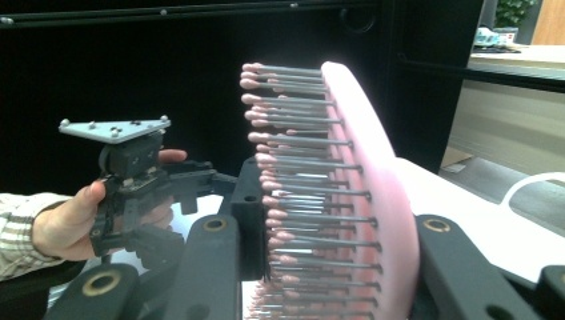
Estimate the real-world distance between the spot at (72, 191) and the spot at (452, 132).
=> 1.841 metres.
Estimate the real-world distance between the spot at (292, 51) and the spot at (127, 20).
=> 0.690 metres.
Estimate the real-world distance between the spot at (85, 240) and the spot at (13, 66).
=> 1.024 metres.
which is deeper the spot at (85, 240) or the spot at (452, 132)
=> The spot at (452, 132).
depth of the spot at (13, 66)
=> 0.956 metres.
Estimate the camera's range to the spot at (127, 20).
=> 1.036 metres.
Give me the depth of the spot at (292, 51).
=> 1.364 metres.
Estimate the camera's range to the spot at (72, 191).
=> 1.162 metres.
